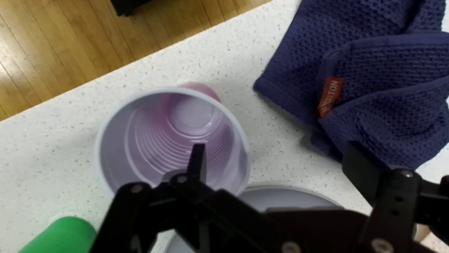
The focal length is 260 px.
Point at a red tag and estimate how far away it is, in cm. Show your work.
Pixel: (330, 96)
Opposite edges: (321, 94), (338, 99)
Span in pixels = sqrt((338 - 321)^2 + (99 - 94)^2) = 18 px
True span ≈ 1.5 cm
Distance = focal length * true span / span in pixels = 260 * 1.5 / 18 = 21.7 cm
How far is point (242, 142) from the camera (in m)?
0.150
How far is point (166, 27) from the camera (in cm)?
107.0
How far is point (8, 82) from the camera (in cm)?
111.7
